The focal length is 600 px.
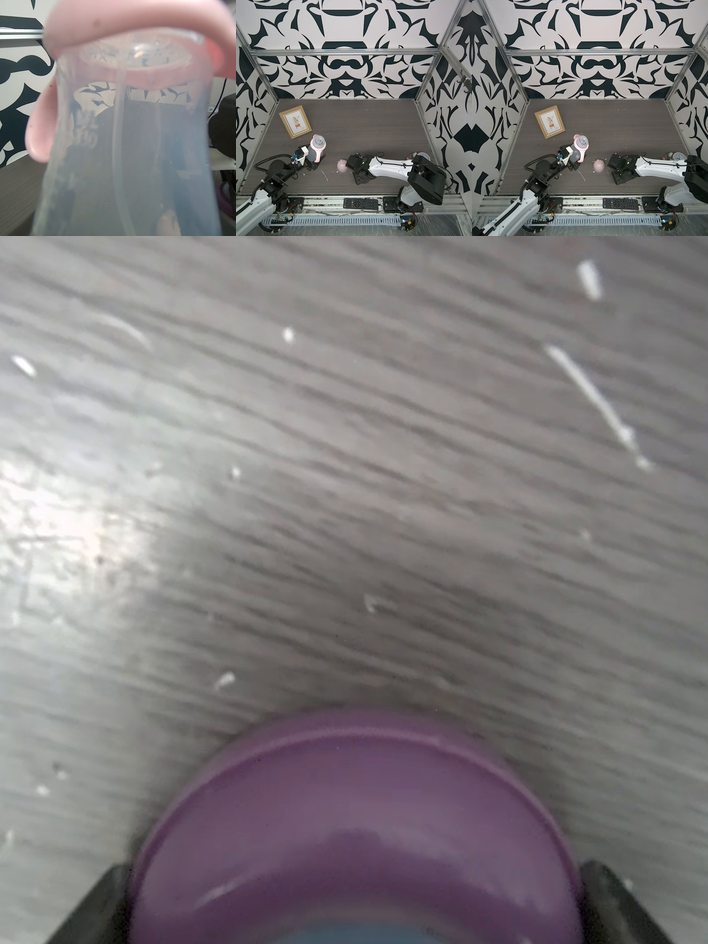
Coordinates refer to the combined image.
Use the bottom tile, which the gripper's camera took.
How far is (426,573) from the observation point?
81mm

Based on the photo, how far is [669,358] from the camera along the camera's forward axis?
72 millimetres

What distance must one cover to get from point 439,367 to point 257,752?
2.05 inches

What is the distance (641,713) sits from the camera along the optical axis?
0.090m

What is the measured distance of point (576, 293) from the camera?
0.227 ft

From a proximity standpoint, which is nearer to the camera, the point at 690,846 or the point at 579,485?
the point at 579,485

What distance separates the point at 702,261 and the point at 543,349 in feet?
0.067

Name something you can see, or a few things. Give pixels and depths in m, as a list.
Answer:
- purple collar (353, 846): 0.074 m

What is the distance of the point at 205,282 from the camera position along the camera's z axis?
0.068 m

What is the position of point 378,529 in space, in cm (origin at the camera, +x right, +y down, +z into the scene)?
(0.3, -0.8, 7.9)

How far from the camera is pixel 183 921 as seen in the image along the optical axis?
7.7 centimetres

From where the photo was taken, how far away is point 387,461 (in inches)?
2.99

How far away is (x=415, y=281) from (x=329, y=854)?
0.212 ft

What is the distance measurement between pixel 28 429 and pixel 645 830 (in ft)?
0.346

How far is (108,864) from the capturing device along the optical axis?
0.323ft

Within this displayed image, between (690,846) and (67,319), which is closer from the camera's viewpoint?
(67,319)

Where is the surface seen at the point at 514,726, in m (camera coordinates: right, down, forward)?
(0.024, 0.019, 0.090)
